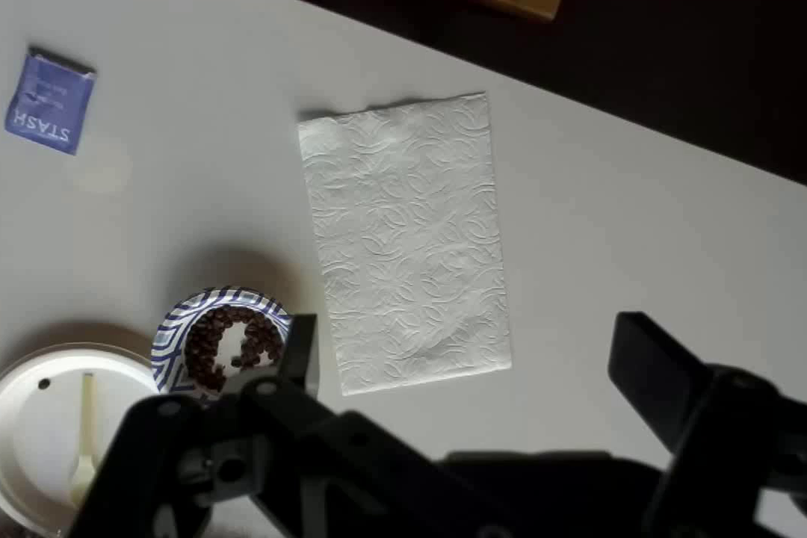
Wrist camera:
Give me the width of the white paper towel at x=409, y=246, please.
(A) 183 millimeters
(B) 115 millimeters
(A) 183 millimeters
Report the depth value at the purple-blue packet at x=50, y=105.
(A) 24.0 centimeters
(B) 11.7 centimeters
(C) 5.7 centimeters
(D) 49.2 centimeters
(D) 49.2 centimeters
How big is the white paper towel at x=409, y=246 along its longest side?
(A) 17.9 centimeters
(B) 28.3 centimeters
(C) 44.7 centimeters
(B) 28.3 centimeters
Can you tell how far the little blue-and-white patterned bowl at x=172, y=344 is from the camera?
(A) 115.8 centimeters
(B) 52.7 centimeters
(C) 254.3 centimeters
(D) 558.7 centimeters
(B) 52.7 centimeters
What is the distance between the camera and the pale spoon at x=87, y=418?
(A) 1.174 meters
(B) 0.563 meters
(B) 0.563 meters
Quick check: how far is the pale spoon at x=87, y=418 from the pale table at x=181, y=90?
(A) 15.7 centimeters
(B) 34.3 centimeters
(B) 34.3 centimeters
